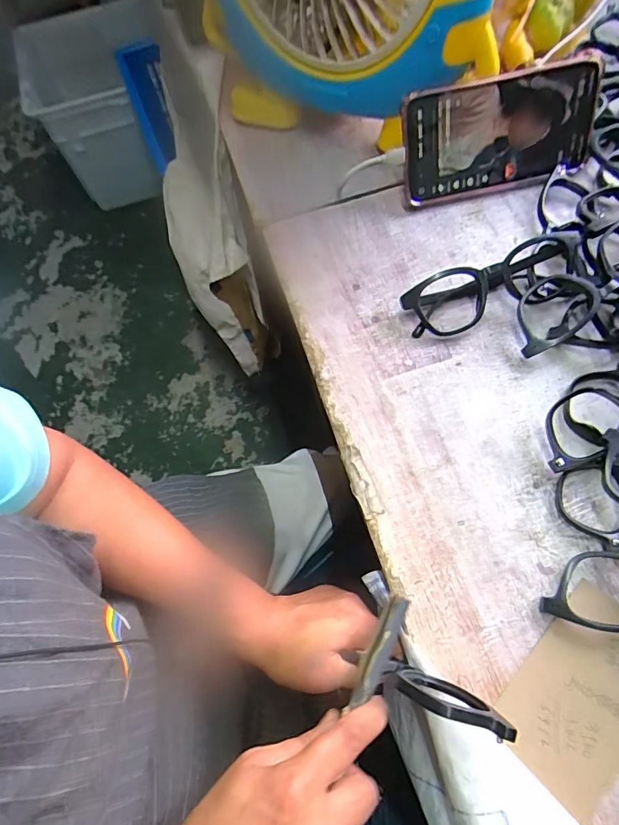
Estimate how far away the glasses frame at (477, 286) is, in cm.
35.1
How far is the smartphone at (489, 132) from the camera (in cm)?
37.8
